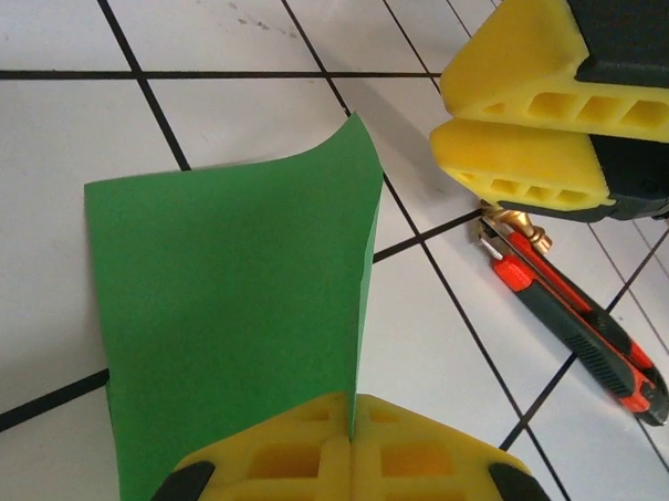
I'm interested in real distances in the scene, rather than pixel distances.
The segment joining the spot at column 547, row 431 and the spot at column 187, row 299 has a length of 0.185 m.
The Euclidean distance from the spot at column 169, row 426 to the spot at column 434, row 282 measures 0.135 m.
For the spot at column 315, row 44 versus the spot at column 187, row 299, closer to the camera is the spot at column 187, row 299.
